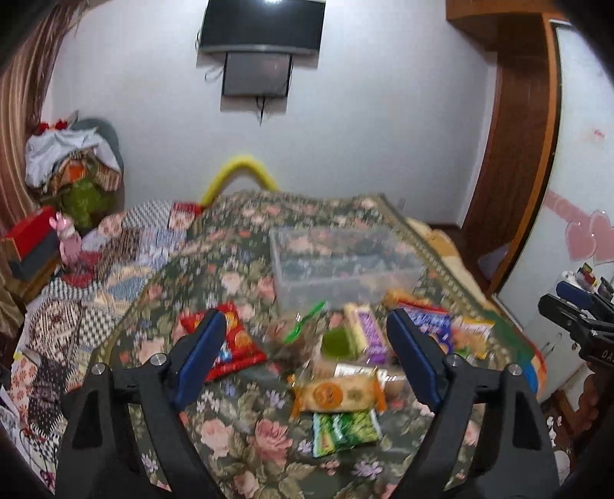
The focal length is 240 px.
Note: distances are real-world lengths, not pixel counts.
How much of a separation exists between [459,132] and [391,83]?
80.3 centimetres

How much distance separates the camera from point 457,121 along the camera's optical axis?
150.2cm

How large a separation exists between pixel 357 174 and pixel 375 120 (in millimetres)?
423

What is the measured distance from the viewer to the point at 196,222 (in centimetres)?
74.0

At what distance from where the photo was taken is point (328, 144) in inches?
57.07

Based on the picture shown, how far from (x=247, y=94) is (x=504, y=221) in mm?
2179

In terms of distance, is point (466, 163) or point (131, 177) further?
point (466, 163)

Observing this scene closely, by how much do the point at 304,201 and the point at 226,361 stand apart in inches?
27.64

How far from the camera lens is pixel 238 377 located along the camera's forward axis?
0.239m

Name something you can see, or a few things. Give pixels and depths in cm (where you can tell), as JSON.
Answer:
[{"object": "patchwork quilt", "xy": [95, 284]}, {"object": "green pack", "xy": [345, 428], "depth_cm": 17.0}, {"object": "clear plastic box", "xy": [340, 264]}, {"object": "purple bar", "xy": [367, 331], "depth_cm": 28.2}, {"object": "orange biscuit pack", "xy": [338, 393], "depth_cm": 18.9}, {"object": "wardrobe", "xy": [522, 153]}]

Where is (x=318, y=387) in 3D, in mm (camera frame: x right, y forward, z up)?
(10, 199, -134)

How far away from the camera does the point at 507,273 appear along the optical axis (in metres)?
1.017

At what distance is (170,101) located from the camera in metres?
1.055

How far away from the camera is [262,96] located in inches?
46.71

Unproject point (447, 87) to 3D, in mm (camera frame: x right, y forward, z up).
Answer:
(1135, 1326, 1299)

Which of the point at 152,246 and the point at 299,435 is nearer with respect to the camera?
the point at 299,435

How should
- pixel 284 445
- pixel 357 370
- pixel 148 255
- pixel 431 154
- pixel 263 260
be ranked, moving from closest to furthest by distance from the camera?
pixel 284 445, pixel 357 370, pixel 263 260, pixel 148 255, pixel 431 154

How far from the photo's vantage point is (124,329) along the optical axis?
0.287 meters
